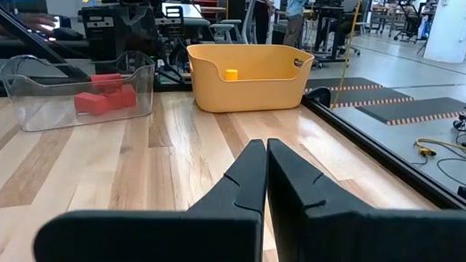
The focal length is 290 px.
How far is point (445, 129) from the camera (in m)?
2.880
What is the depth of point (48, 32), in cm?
100.2
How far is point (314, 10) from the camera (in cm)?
494.7
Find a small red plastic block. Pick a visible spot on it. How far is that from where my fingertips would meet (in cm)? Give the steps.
Where the fingertips would meet: at (262, 152), depth ≈ 10.9 cm
Small red plastic block: at (109, 86), depth ≈ 53.1 cm
Forward = object depth − fingertip depth = 53.1 − 10.9 = 42.2 cm
Right of the fingertips ≈ -24.0 cm
Down from the fingertips ≈ -4.9 cm
Distance = √(forward² + right² + down²) = √(42.2² + (-24.0)² + (-4.9)²) = 48.8 cm
